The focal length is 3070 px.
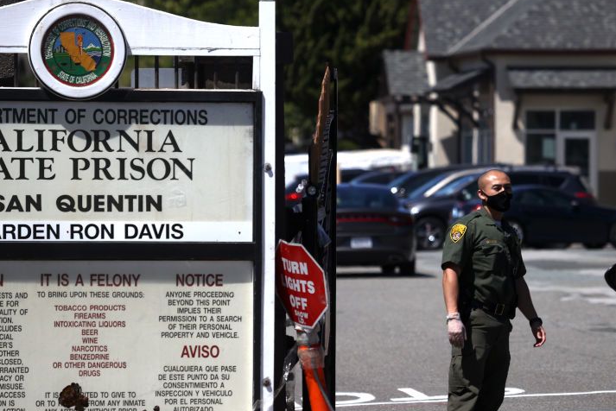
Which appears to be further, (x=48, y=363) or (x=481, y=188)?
(x=481, y=188)

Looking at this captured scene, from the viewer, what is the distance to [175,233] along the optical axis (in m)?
14.3

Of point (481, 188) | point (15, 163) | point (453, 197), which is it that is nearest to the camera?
point (15, 163)

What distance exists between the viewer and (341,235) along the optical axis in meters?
47.2

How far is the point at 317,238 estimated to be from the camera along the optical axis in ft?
50.2

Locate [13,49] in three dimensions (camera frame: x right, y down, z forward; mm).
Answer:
(-1344, -712, 14025)

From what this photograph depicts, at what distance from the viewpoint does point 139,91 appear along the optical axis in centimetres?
1415

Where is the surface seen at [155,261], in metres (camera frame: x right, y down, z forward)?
(-0.71, 0.26, 14.27)

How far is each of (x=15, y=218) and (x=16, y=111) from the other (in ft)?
1.61

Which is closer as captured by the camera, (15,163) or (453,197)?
(15,163)

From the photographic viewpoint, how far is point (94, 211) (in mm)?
14300

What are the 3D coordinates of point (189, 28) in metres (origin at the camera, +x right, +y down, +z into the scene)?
(-0.54, -0.81, 14.09)

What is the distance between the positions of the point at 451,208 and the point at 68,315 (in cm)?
4857

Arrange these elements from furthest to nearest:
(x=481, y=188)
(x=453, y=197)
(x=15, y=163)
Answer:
(x=453, y=197), (x=481, y=188), (x=15, y=163)

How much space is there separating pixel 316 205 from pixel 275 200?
2.69 ft

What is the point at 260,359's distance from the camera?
1433cm

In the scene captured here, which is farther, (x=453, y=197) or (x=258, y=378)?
(x=453, y=197)

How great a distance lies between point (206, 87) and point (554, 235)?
48.0m

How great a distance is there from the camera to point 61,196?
14.3 m

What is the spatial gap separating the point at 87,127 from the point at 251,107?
30.3 inches

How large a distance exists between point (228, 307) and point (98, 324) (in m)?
0.61

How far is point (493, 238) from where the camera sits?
55.1ft

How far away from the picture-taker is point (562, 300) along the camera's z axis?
1592 inches
